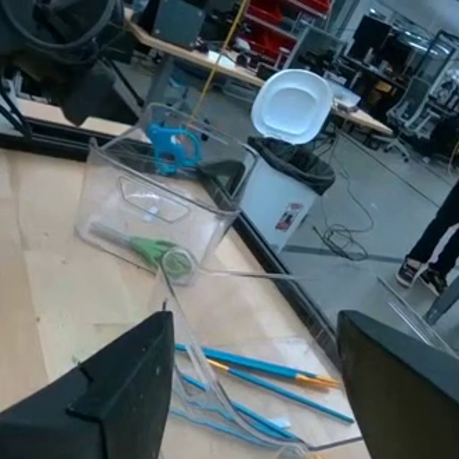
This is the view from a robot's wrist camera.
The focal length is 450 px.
The sideways correction needed to align the end effector with the green scissors at pixel 151,248 is 7.8 centimeters left.
Ignoring sideways offset, the green scissors at pixel 151,248 are ahead of the fingertips along the gripper's pointing direction by 36.9 centimeters.
